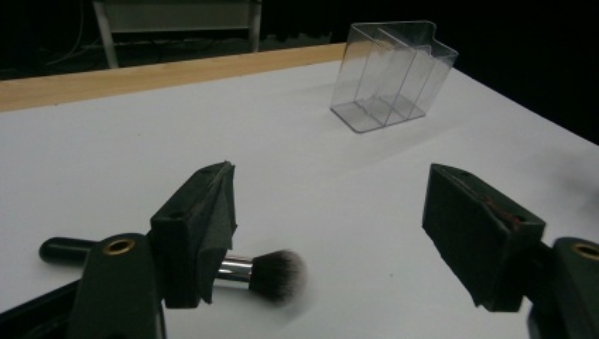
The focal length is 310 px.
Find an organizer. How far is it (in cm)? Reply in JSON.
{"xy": [397, 62], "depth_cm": 30.3}
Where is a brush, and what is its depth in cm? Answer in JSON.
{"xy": [269, 273], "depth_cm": 19.2}
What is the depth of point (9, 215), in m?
0.210
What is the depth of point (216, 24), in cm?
161.8
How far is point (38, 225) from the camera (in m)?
0.208
